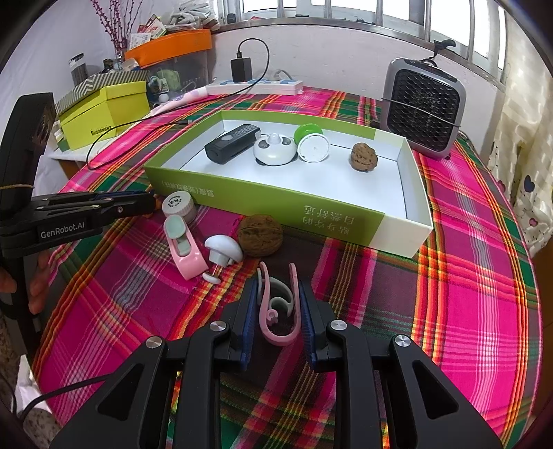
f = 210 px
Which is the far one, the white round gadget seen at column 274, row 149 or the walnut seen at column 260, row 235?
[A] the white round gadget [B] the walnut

A

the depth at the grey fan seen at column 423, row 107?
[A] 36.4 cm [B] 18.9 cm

B

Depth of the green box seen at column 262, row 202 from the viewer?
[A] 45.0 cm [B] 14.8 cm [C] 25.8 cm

B

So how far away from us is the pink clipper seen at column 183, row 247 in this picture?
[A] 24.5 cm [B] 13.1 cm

B

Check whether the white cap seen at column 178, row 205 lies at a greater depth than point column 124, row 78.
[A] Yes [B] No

B

